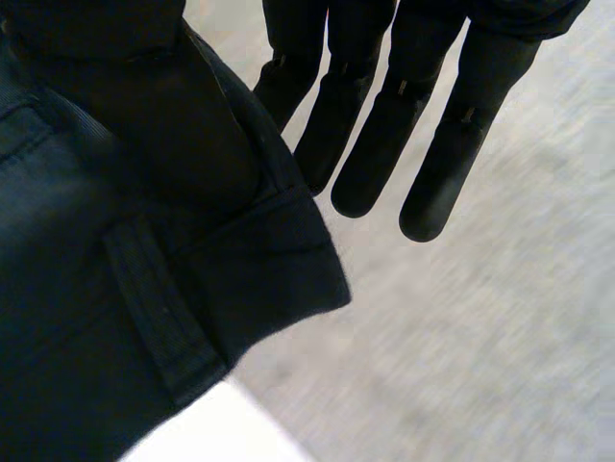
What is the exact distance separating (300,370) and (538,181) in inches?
17.22

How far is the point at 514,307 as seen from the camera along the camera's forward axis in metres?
0.519

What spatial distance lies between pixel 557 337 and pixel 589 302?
0.204 feet

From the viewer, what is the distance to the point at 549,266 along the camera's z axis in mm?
515

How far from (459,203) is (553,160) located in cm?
13.8

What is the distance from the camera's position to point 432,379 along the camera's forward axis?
0.532 metres

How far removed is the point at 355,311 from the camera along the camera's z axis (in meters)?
0.563

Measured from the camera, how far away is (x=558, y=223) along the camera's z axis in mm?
516

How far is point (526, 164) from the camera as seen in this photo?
20.86 inches

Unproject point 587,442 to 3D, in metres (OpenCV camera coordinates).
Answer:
(0.368, 0.278, 0.488)

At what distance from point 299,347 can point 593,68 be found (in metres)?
0.578

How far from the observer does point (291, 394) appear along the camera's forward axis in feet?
1.874

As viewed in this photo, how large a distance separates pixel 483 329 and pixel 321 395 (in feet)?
0.825

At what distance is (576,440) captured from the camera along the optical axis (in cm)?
49.0

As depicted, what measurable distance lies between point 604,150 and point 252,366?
0.591m

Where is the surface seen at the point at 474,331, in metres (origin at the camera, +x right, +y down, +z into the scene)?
(0.238, 0.145, 0.527)

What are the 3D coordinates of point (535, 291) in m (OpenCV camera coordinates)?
(0.318, 0.087, 0.516)

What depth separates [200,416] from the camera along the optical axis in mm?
582
